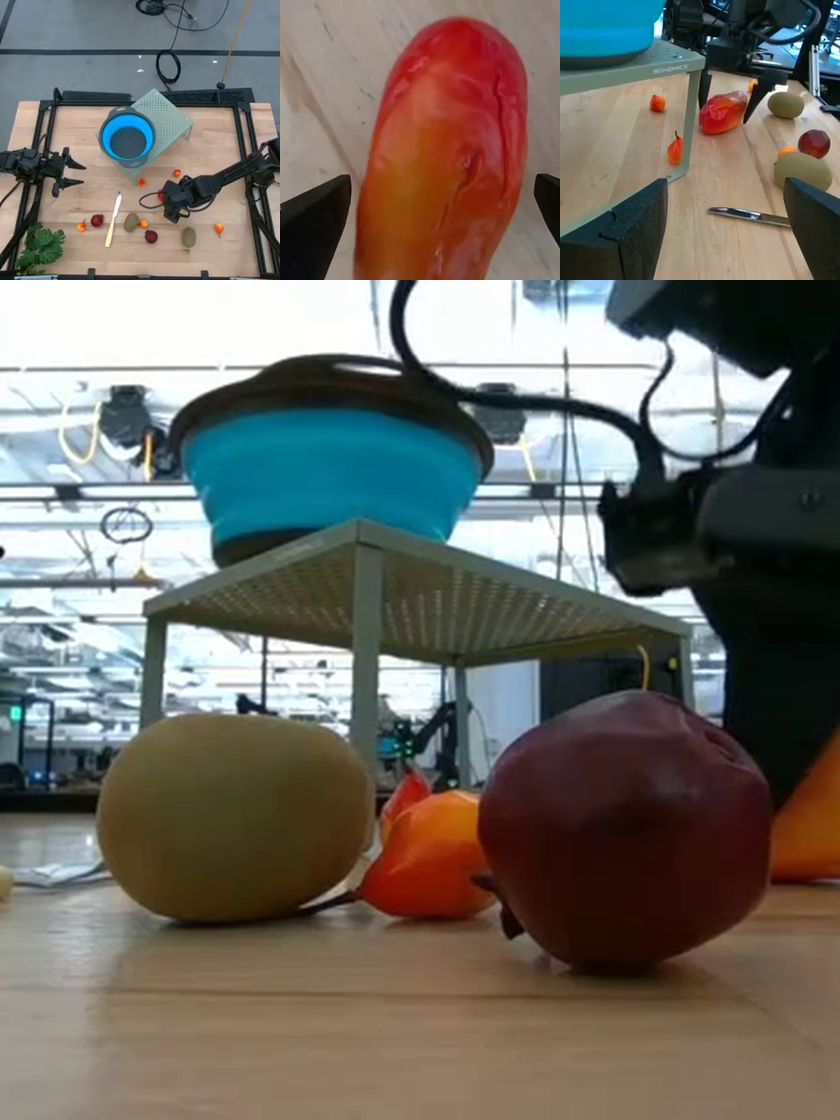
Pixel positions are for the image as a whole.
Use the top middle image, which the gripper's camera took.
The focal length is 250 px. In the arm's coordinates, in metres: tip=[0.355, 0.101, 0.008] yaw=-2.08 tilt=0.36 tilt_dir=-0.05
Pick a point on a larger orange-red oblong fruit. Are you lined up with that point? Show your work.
Larger orange-red oblong fruit: at (439, 140)
Spot straight below the gripper: (442, 183)
Gap right in the picture ~ 0.002 m
Gap up in the picture ~ 0.019 m
Picture right, in the arm's axes = (cos(yaw), sin(yaw)) = (cos(-2.08), sin(-2.08)) = (-0.487, -0.873)
Picture up, in the arm's axes = (-sin(yaw), cos(yaw)) = (0.873, -0.487)
Move = gap right * picture right + gap up * picture up = 0.002 * (-0.487, -0.873) + 0.019 * (0.873, -0.487) = (0.016, -0.011) m
Goal = tip + move = (0.355, 0.101) + (0.016, -0.011) = (0.371, 0.090) m
Distance to move = sqrt(0.016**2 + (-0.011)**2) = 0.019 m
Lined up (within 0.02 m)? 0.019 < 0.02, so yes
